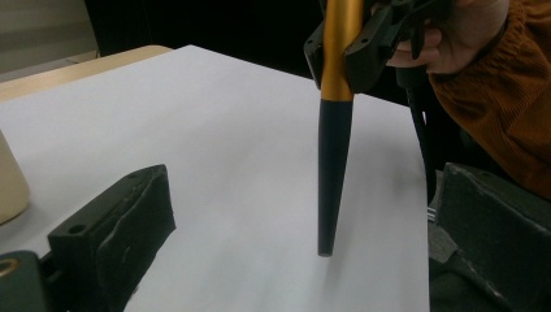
(1) Say the depth of the spot at <135, 139>. No need to be exact. Reply in plain English.
Solution: I'd estimate 0.32 m.
(2) How far off is the spot at <16, 235> from whoever took this picture? No need to be exact. Reply in plain English.
Solution: 0.21 m from the camera.
(3) What's the depth of the white table near <228, 130> in this frame? No need to be exact. Reply in plain English.
Solution: Its depth is about 0.36 m.
(4) What's the camera depth reading for the spot at <111, 95>? No need to be exact. Reply in plain English.
Solution: Roughly 0.39 m.
